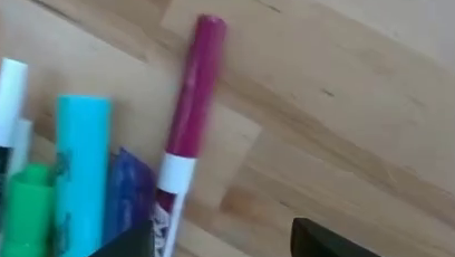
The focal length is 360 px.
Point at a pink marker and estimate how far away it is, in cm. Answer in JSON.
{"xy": [206, 46], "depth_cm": 12.6}
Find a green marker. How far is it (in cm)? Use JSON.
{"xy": [31, 194], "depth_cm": 13.6}
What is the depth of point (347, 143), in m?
0.127
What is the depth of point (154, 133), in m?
0.140
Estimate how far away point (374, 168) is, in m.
0.126
